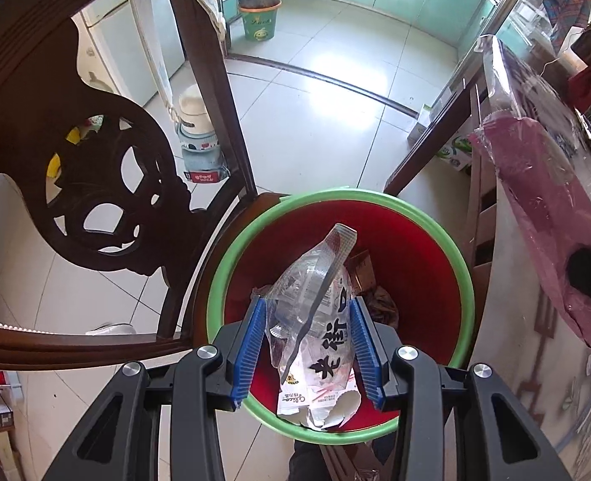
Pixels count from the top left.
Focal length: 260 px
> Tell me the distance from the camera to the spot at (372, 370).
about 74 mm
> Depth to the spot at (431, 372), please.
about 64 mm
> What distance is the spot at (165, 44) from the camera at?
about 943 mm
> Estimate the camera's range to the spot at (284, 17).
about 1402 mm
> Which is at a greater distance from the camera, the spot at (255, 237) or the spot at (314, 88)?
the spot at (314, 88)
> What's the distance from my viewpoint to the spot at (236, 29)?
about 1323 mm
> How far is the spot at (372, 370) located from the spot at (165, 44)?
about 1554 mm
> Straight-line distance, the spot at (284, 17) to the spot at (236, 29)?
about 393 mm
